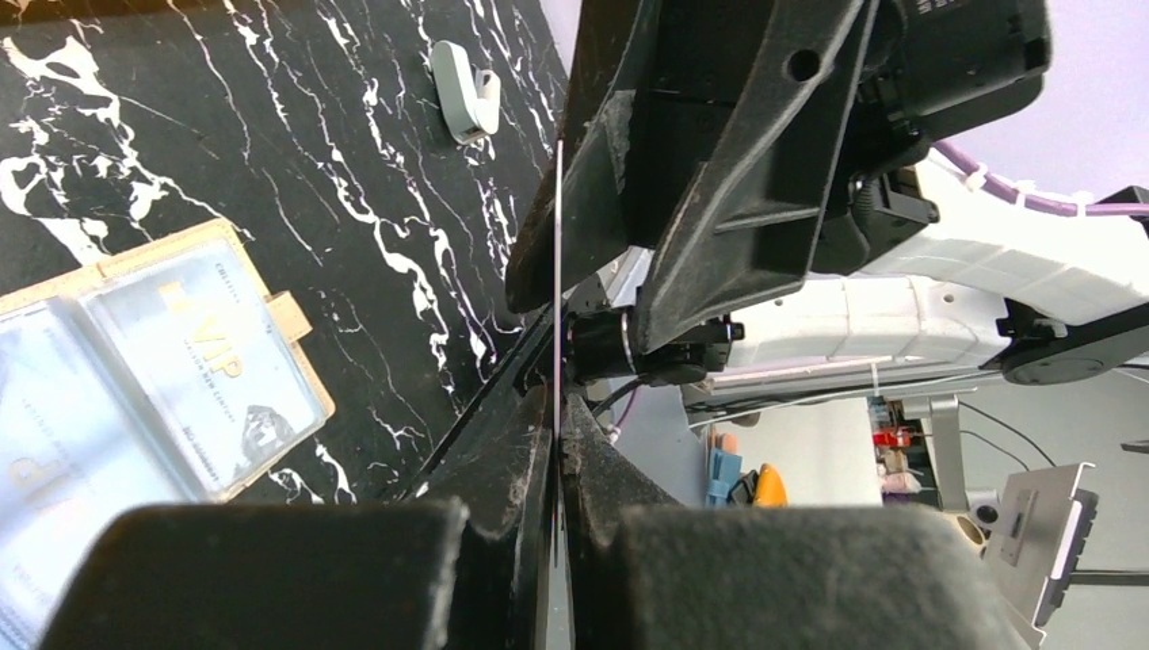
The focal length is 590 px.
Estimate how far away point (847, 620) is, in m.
0.029
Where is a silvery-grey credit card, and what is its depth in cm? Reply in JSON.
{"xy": [180, 314], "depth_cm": 22.8}
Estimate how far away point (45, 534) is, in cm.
18.1
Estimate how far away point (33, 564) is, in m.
0.177
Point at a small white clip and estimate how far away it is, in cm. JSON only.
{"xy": [468, 91], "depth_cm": 41.4}
